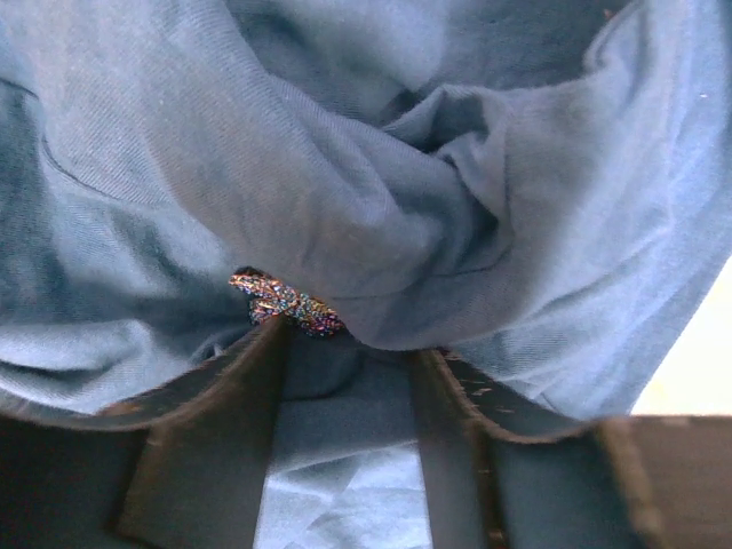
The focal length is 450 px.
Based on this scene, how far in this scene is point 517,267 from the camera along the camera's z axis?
0.345 feet

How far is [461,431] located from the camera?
6.9cm

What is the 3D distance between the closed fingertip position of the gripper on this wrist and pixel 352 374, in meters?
0.016

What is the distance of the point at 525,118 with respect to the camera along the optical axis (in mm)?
91

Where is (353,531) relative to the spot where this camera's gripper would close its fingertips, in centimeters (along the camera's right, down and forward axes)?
(0.2, 8.6, 3.2)

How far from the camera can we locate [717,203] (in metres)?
0.148

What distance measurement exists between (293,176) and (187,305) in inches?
2.21

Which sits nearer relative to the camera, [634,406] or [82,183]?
[82,183]

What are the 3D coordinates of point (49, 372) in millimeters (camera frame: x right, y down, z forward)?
(-88, 26, 123)

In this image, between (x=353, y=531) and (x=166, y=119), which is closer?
(x=166, y=119)

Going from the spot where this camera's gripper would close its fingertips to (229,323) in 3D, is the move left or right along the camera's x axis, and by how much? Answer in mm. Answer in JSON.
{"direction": "left", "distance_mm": 33}

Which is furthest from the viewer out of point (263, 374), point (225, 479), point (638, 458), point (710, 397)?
point (710, 397)

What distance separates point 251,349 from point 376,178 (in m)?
0.052

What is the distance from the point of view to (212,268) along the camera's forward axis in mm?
122

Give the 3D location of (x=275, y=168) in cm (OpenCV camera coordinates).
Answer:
(-1.8, -2.2, 9.0)

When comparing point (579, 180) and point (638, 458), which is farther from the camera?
point (579, 180)

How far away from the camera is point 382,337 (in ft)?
0.384

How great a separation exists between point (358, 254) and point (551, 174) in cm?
4.5

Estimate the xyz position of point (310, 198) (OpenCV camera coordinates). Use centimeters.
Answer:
(-1.1, -1.6, 9.3)

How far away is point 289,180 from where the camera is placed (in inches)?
3.60

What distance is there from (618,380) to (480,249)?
0.099 meters

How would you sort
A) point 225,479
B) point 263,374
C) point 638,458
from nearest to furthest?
point 638,458 → point 225,479 → point 263,374

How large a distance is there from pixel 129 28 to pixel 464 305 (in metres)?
0.092

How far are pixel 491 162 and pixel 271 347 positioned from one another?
0.073 metres

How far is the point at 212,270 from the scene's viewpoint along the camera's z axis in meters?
0.123

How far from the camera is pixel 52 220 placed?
11.4cm

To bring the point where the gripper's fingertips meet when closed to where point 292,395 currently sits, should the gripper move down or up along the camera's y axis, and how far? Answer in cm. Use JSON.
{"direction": "down", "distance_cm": 1.9}
